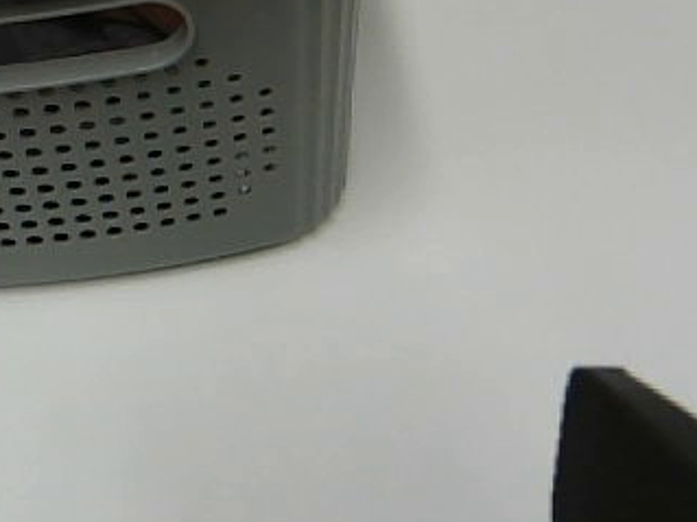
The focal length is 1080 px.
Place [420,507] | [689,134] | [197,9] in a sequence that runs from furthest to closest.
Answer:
[689,134] → [420,507] → [197,9]

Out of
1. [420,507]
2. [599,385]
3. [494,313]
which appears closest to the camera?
[599,385]

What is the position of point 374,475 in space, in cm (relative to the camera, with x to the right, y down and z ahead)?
(0.8, 7.4, 38.9)

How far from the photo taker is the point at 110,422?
398 millimetres

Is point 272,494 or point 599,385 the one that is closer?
point 599,385

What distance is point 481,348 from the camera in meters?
0.420

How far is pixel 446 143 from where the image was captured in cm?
48.3

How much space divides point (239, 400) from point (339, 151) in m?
0.103

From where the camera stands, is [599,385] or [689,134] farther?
[689,134]

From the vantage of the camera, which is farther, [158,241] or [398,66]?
[398,66]

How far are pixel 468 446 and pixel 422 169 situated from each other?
13.0 centimetres

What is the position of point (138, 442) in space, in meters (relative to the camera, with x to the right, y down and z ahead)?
(-0.076, 0.066, 0.394)

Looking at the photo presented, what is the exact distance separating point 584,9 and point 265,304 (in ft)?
0.748

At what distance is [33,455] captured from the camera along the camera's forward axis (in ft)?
1.278

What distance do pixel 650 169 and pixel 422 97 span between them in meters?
0.101

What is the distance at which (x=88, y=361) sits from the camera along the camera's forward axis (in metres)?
0.413

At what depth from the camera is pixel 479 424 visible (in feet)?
1.317

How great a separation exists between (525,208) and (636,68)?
0.101m

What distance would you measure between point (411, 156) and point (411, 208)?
0.097 feet

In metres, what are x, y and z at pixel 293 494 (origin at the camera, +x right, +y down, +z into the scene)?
(-0.020, 0.081, 0.384)

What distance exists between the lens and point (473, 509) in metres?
0.383

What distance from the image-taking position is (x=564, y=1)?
1.770ft

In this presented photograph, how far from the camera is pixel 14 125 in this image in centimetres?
34.4
